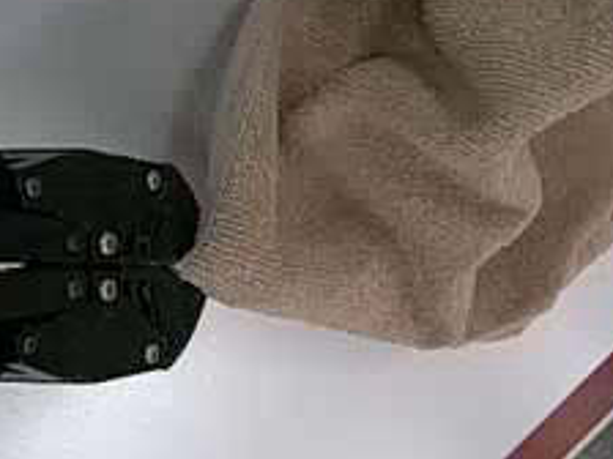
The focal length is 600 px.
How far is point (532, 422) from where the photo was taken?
0.451 metres

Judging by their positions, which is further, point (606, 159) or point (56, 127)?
point (606, 159)

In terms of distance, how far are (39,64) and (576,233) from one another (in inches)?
9.49

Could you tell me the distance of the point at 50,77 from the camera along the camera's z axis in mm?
203

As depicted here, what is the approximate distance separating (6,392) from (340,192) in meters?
0.144

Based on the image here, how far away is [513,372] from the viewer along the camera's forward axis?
0.401 meters

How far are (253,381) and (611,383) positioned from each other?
2.717m

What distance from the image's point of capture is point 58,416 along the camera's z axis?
25.2cm

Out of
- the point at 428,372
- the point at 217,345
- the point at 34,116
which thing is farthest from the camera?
the point at 428,372

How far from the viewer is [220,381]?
0.281m

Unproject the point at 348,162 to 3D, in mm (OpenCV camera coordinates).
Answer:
(17, -26, 233)

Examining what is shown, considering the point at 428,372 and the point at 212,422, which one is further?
the point at 428,372

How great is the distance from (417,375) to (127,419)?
164 mm

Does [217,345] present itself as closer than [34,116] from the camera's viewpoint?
No

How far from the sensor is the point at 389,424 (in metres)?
0.360

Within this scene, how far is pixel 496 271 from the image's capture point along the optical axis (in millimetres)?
297

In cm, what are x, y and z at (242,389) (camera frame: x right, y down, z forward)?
(-3.0, 7.7, 29.0)

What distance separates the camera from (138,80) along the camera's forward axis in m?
0.214

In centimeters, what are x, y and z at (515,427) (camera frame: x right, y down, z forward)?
(16.5, 15.7, 44.1)

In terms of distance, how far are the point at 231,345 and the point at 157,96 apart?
0.113 m

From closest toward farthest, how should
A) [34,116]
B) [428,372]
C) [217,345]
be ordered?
[34,116]
[217,345]
[428,372]

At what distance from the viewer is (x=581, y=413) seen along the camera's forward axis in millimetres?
2493
